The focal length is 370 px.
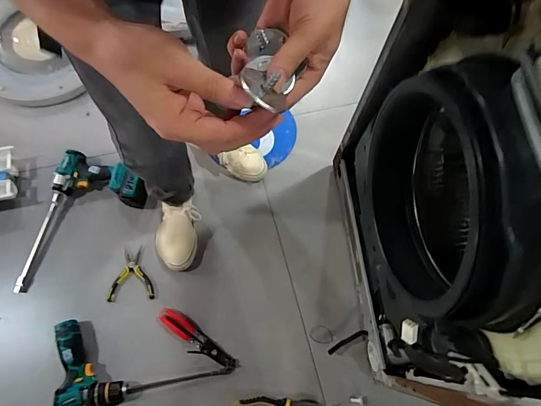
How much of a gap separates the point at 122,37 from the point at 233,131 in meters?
0.097

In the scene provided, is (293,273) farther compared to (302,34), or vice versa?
(293,273)

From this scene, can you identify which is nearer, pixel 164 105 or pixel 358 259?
pixel 164 105

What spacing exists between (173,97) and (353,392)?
0.798m

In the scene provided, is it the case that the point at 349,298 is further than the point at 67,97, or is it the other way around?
the point at 67,97

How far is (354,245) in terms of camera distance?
918 millimetres

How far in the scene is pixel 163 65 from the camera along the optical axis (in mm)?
248

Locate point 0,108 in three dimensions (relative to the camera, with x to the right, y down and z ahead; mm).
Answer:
(-824, -288, 1094)

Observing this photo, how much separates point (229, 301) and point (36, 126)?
775 millimetres

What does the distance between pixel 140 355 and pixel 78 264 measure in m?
0.310

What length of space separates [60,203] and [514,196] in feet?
3.330

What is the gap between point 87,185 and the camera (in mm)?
1006

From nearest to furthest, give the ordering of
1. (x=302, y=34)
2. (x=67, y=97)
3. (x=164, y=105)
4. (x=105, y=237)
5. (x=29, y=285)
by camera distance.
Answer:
(x=164, y=105)
(x=302, y=34)
(x=29, y=285)
(x=105, y=237)
(x=67, y=97)

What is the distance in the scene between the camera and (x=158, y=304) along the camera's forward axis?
0.894 meters

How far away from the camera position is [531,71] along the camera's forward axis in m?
0.362

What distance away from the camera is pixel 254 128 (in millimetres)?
274

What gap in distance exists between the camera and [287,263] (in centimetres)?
98.0

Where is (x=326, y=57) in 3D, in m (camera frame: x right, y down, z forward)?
(0.045, -0.120, 0.305)

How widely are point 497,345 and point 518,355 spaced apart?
0.032 m

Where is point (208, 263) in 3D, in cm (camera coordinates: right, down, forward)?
(-16.2, 15.6, 94.9)

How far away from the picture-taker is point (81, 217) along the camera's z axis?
1.004 meters

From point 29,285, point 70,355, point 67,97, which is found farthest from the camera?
point 67,97

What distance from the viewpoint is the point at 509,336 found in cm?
48.6
